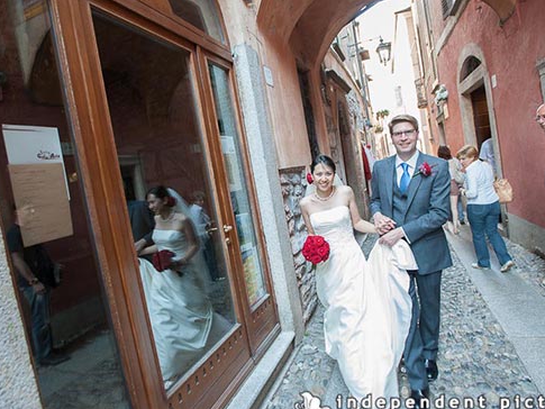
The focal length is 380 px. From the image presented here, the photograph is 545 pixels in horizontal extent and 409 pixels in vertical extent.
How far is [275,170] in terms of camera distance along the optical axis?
3.45m

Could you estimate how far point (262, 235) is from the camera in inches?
134

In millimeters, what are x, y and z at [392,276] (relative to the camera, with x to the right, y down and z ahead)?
(800, 482, 2551)

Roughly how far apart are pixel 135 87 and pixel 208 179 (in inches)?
33.6

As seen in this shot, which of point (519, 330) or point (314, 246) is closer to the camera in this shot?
point (314, 246)

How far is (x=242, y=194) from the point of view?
132 inches

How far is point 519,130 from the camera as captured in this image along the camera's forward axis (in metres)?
5.39

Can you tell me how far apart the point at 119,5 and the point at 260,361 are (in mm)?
2658

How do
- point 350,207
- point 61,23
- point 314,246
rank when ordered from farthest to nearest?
point 350,207 > point 314,246 > point 61,23

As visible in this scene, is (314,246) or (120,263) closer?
(120,263)

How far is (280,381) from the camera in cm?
290

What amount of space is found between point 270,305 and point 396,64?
2788 centimetres

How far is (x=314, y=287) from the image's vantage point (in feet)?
14.5

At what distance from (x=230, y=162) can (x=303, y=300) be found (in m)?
1.64

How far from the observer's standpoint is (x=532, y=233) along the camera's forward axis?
5509 millimetres

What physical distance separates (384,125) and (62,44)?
31265 mm

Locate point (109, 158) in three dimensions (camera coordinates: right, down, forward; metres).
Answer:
(-0.86, -0.24, 1.99)

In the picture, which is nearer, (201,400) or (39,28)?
(39,28)

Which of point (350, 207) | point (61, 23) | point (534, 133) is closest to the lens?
point (61, 23)

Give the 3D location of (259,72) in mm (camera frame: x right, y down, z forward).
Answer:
(-121, -1178, 3371)

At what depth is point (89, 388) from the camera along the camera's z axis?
6.70ft

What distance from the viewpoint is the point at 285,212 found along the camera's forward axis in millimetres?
3728

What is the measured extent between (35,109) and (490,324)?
397cm
